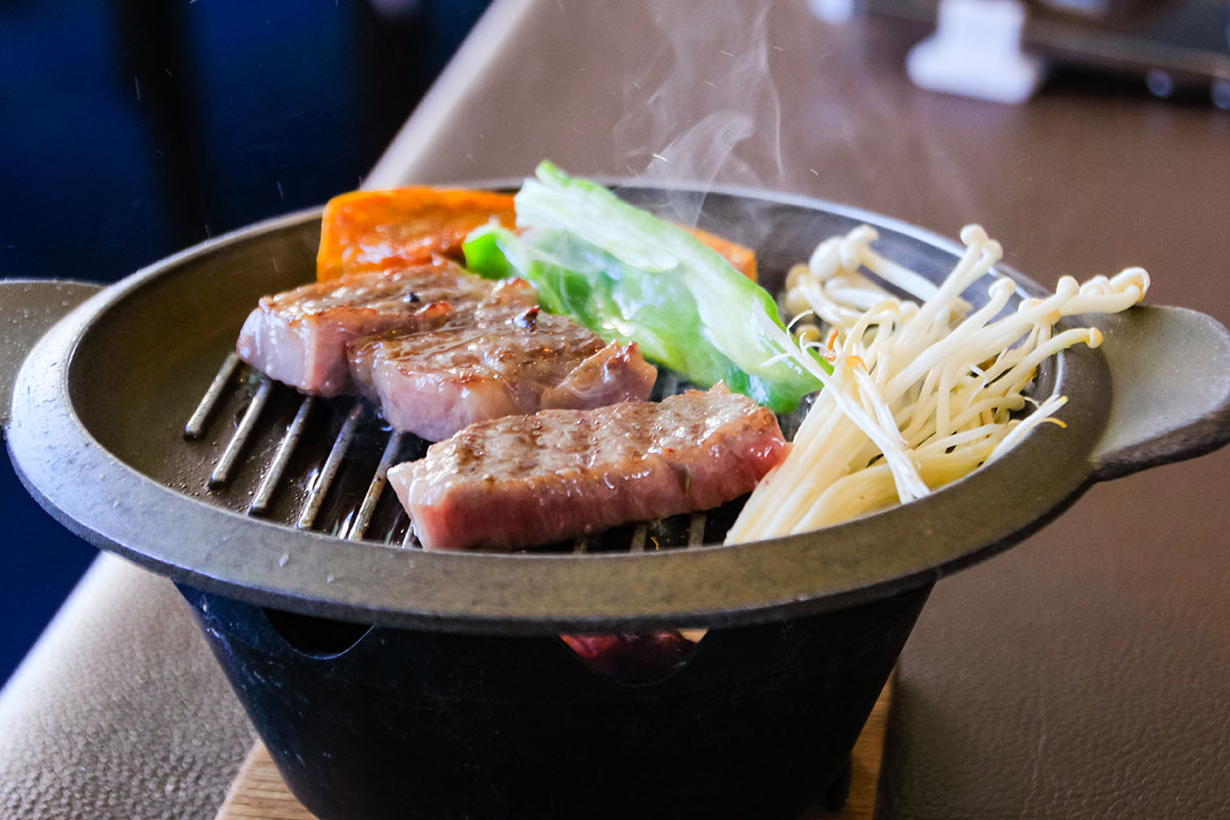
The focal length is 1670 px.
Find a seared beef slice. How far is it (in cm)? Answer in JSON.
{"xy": [588, 470], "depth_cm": 27.5}
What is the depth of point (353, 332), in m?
0.315
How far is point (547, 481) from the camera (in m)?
0.272
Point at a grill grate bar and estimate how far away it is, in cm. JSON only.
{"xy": [330, 467], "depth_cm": 30.3}
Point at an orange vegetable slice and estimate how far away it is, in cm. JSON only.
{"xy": [431, 230], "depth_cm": 36.0}
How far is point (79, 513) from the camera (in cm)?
25.3
